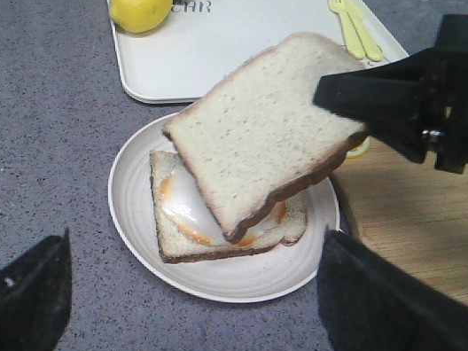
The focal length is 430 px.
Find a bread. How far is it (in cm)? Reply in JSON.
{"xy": [254, 141], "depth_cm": 28.9}
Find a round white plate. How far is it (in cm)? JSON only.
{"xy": [268, 276], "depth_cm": 35.0}
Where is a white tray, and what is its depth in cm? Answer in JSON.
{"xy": [238, 14], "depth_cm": 60.3}
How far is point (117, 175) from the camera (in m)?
0.37
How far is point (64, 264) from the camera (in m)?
0.10
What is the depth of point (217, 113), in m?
0.30
